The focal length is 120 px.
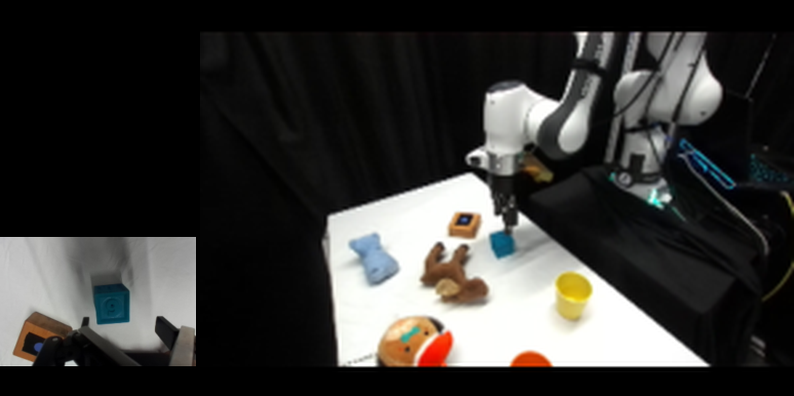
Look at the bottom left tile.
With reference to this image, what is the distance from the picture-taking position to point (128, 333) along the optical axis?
0.28 m

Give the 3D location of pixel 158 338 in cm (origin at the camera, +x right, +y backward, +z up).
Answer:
(13.8, -27.9, -9.4)

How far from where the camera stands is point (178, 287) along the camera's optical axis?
245 mm

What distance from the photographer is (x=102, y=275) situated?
9.32 inches

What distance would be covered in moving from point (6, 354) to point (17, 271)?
0.662 feet

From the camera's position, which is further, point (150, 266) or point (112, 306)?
point (150, 266)

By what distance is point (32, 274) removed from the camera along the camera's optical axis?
23.4 centimetres

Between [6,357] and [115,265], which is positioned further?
[6,357]

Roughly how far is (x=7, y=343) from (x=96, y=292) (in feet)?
0.79

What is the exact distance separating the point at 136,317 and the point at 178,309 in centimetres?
9.0

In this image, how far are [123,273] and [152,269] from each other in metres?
0.05

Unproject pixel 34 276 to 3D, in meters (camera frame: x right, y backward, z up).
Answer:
(-0.120, -0.235, 0.040)

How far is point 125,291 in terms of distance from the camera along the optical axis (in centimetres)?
19.7

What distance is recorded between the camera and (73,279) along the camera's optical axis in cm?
23.8

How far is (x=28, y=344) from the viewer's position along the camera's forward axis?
0.24m

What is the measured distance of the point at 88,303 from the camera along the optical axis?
25.2 cm

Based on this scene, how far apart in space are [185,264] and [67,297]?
232 millimetres

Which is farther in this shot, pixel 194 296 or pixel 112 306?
pixel 194 296

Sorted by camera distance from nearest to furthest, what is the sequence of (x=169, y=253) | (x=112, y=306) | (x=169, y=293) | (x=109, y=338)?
(x=112, y=306), (x=169, y=253), (x=169, y=293), (x=109, y=338)

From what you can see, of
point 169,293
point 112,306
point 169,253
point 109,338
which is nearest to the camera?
point 112,306

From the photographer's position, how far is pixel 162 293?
0.25 metres

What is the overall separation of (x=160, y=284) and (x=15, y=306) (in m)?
0.29

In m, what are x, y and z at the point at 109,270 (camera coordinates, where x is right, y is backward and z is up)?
(0.021, -0.234, 0.052)
